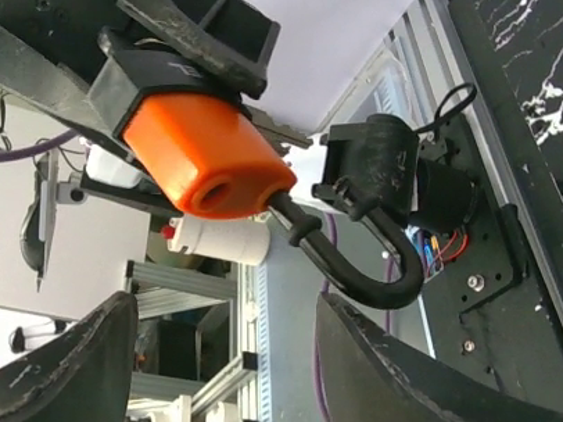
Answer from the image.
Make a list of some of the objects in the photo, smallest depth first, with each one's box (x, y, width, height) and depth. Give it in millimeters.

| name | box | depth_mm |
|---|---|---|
| orange plastic connector | [123, 93, 174, 126] | 119 |
| white plastic cup | [85, 146, 58, 43] | 517 |
| white plastic cup | [165, 215, 105, 50] | 907 |

